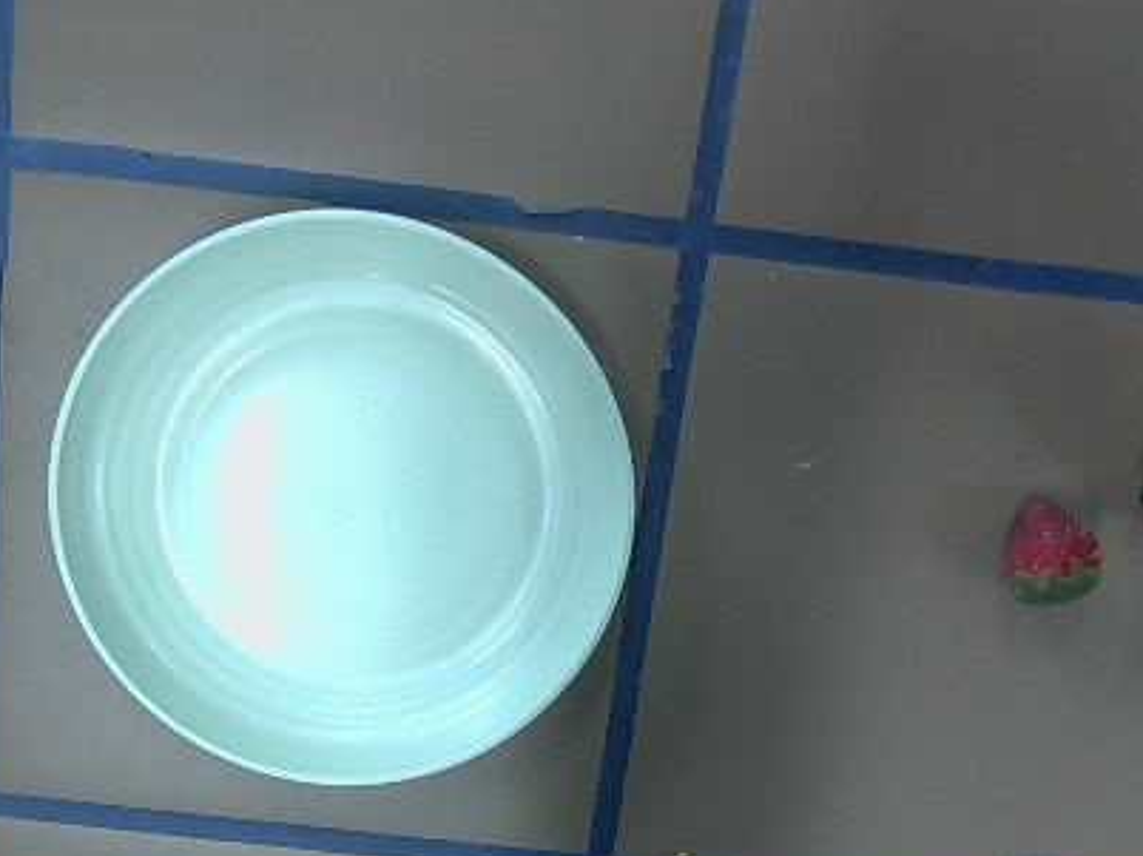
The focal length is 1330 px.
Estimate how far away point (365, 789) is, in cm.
49.8
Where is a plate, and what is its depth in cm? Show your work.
Location: (339, 490)
Edge pixels: (49, 497), (632, 497)
Size in pixels = 632 - 49 = 583 px
Physical size ≈ 19.6 cm
Distance from the camera = focal length · physical size / size in pixels = 1330 · 19.6 / 583 = 44.7 cm
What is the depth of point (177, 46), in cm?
43.3
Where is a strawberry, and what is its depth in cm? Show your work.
Location: (1053, 555)
Edge pixels: (1053, 504), (1053, 601)
Size in pixels = 601 - 504 = 97 px
Physical size ≈ 3.4 cm
Distance from the camera = focal length · physical size / size in pixels = 1330 · 3.4 / 97 = 46.6 cm
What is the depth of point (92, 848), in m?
0.50
